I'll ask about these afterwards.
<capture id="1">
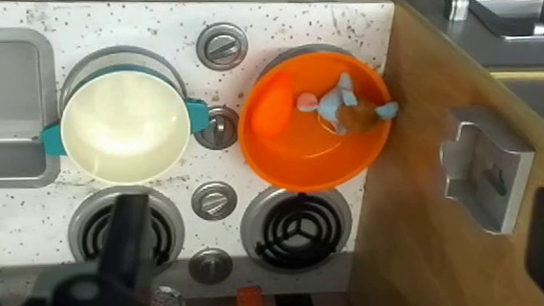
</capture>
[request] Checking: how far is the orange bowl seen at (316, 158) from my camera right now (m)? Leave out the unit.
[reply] 0.737
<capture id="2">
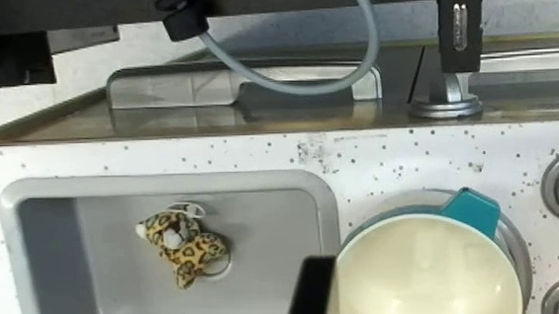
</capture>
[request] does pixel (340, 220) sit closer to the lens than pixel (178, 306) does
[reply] yes
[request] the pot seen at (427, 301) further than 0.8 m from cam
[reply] no
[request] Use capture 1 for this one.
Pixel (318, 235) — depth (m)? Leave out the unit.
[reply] 0.822
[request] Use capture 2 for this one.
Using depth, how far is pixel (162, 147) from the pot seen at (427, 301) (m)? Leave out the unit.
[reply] 0.224
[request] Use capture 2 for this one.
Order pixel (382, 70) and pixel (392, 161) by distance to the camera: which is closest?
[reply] pixel (392, 161)
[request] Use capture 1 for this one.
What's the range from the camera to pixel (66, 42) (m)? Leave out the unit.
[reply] 0.693
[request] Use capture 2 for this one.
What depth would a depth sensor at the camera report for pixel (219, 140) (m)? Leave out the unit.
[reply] 0.542
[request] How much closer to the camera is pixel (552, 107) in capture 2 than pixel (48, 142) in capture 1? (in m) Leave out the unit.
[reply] 0.214
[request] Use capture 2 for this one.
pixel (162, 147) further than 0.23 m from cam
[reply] yes
